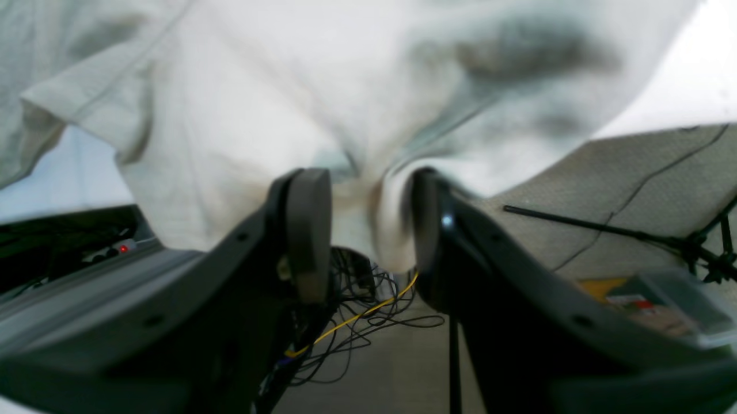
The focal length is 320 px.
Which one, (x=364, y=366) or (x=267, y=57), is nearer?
(x=267, y=57)

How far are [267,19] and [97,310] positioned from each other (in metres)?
0.213

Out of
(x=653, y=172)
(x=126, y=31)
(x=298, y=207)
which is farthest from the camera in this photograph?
(x=653, y=172)

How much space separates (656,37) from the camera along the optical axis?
0.086 meters

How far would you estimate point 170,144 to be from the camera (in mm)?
117

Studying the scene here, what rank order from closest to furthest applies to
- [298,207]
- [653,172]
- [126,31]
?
[298,207]
[126,31]
[653,172]

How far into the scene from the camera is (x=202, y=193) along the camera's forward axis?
0.118m

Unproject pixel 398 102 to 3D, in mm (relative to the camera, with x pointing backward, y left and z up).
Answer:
(-99, -9, 33)

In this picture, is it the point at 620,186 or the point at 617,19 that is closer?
the point at 617,19

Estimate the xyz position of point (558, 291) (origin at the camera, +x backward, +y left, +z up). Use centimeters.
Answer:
(-6.1, -3.7, -1.6)

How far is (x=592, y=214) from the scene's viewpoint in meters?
0.735

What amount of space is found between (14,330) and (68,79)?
14.8cm

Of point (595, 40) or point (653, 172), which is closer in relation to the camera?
point (595, 40)

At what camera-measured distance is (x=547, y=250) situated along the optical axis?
0.780 m

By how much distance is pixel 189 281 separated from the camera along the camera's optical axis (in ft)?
0.215

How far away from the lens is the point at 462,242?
3.02 inches

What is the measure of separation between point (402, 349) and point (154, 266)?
30.30 inches

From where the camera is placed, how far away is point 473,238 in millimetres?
75

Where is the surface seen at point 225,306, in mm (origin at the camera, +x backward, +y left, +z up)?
(-66, 30, -21)

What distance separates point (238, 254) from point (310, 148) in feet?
0.160

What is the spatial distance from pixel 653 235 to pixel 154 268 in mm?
940

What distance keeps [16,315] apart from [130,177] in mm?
134

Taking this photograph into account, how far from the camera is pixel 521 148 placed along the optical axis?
9.4 centimetres
